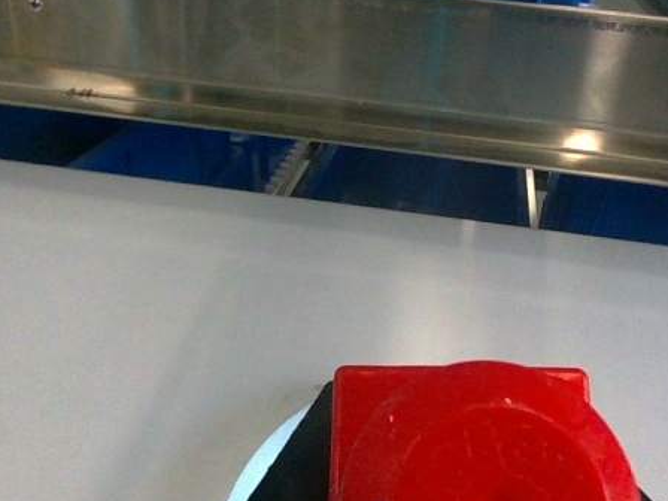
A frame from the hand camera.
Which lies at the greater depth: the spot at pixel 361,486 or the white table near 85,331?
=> The white table near 85,331
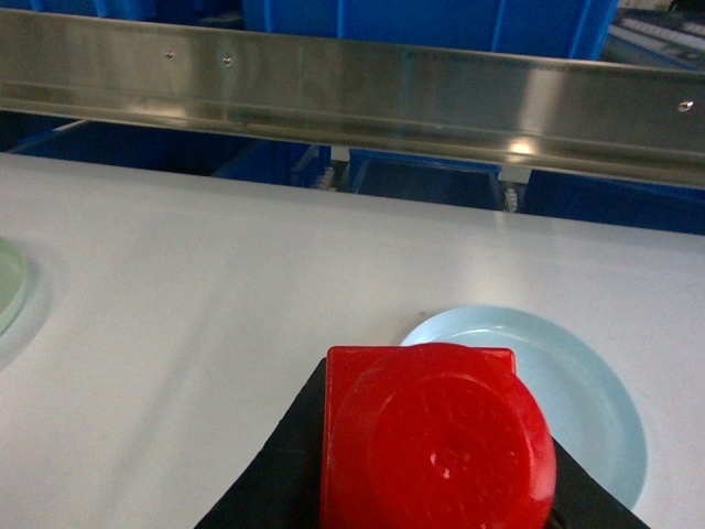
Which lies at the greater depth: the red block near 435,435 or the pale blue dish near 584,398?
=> The pale blue dish
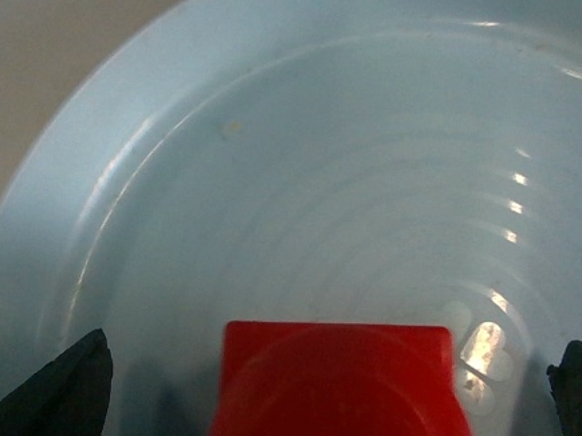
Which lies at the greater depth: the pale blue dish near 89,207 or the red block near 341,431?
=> The pale blue dish
